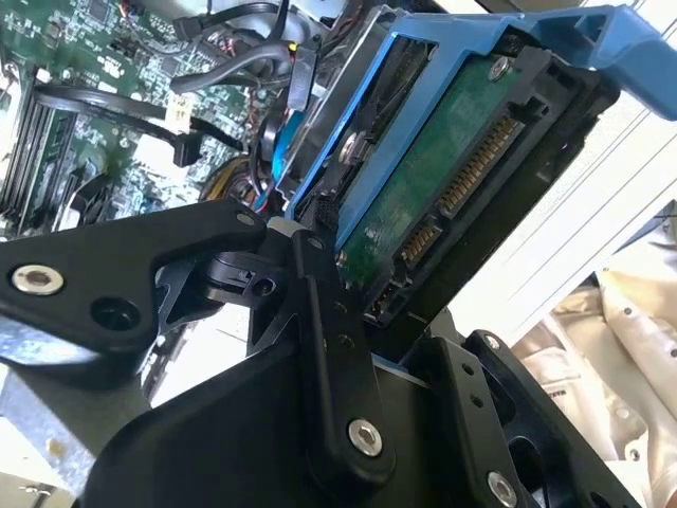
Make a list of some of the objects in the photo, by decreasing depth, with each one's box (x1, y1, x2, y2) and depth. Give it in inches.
beige cloth: [513, 222, 677, 508]; 26.7 in
black cable: [123, 15, 199, 57]; 12.7 in
green motherboard: [0, 0, 270, 218]; 12.6 in
black cable: [249, 121, 266, 196]; 11.6 in
black cable: [266, 0, 290, 41]; 10.2 in
black cable: [321, 2, 363, 58]; 10.1 in
black cable: [35, 85, 245, 151]; 8.4 in
black cable: [34, 89, 178, 145]; 8.0 in
black cable: [170, 41, 291, 94]; 6.0 in

